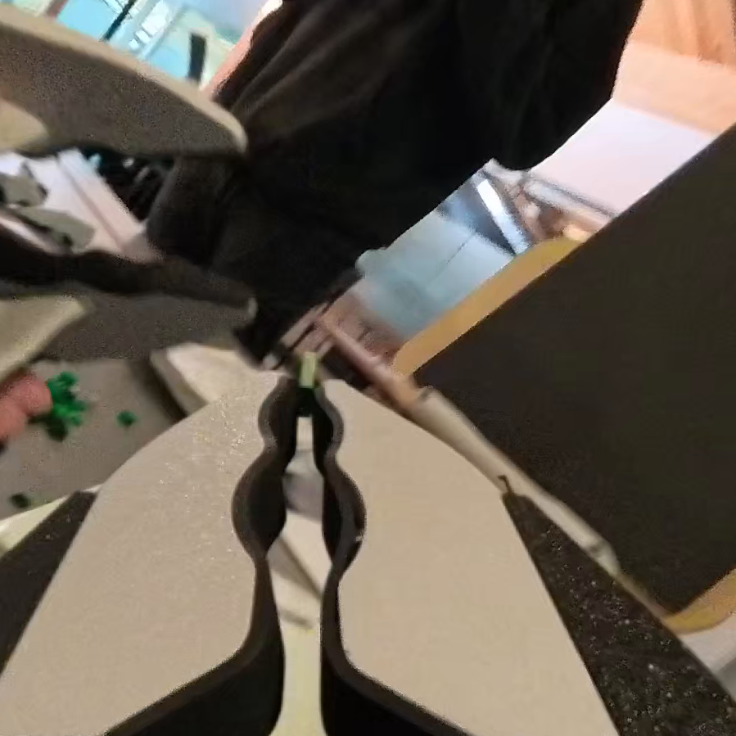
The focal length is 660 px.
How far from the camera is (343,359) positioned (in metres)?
2.432

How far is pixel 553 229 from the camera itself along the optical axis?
510.1 centimetres

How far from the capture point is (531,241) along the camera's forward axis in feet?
16.818

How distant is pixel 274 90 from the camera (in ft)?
3.498

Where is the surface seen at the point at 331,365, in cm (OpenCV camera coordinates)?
(-14.5, 0.4, 245.0)

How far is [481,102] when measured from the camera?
995 mm

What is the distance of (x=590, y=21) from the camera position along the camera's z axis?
3.064 feet

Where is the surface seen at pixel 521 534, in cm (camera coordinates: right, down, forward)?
(2.0, 2.3, 8.9)

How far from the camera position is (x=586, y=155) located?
491.7 cm

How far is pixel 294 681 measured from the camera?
1.075 ft

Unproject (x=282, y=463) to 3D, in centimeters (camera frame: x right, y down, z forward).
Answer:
(-1.7, 1.9, 12.4)

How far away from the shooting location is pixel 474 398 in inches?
22.79
